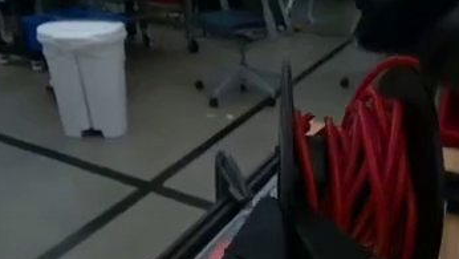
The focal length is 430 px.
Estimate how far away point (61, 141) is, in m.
2.42
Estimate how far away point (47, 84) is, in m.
3.26
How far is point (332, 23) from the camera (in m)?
4.78
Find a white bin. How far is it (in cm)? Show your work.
Location: (82, 43)
Opposite edges: (51, 79), (123, 78)
Size in the image = √((123 - 51)² + (79 - 78)²) = 72 px
Actual size ≈ 37.9 cm
Depth = focal length × actual size / size in the image = 430 × 37.9 / 72 = 226.3 cm
